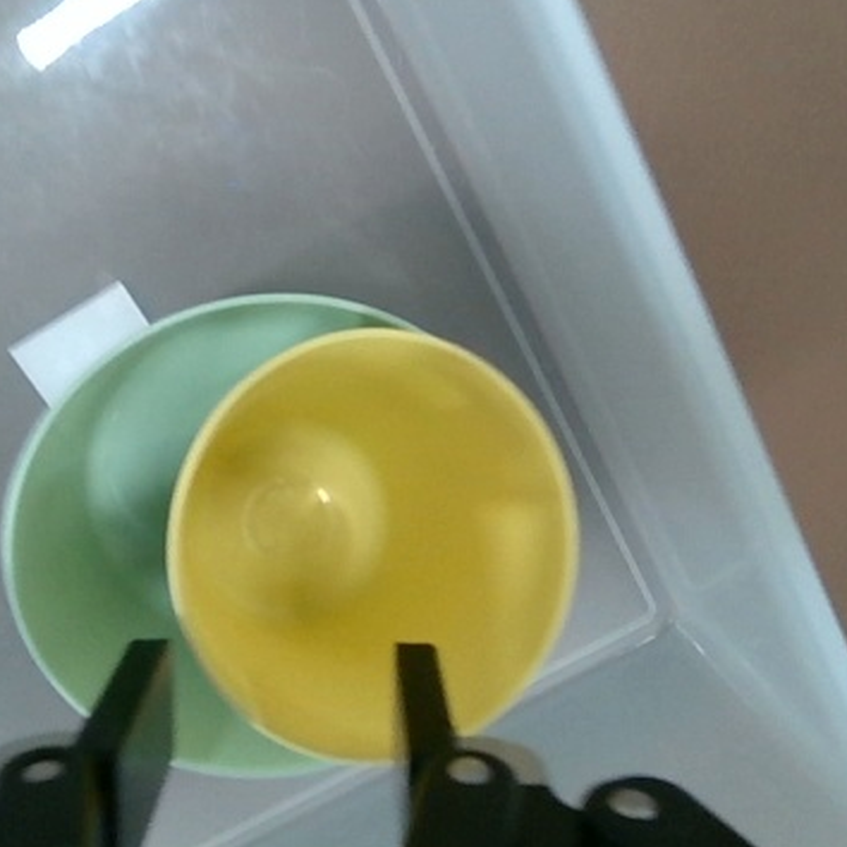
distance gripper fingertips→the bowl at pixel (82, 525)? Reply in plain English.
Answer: Distance from the fingertips to the bowl at pixel (82, 525): 9.7 centimetres.
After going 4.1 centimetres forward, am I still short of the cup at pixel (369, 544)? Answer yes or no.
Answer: yes
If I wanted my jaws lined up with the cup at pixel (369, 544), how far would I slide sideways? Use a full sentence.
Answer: Lining my fingers up with the cup at pixel (369, 544) takes a sideways move of 1.8 centimetres to the right.
